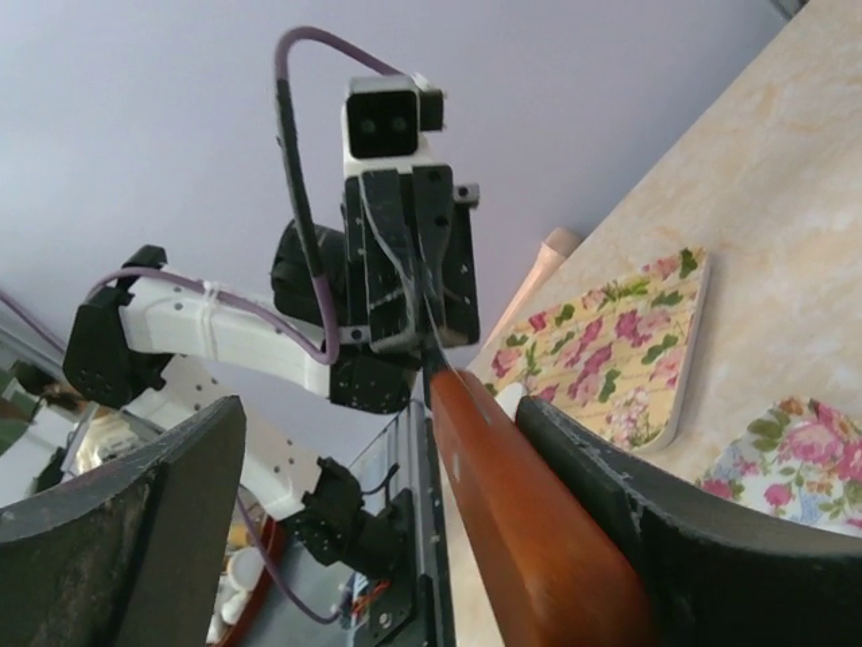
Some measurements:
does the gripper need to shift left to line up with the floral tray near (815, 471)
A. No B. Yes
A.
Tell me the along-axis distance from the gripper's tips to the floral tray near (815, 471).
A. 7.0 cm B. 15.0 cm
A.
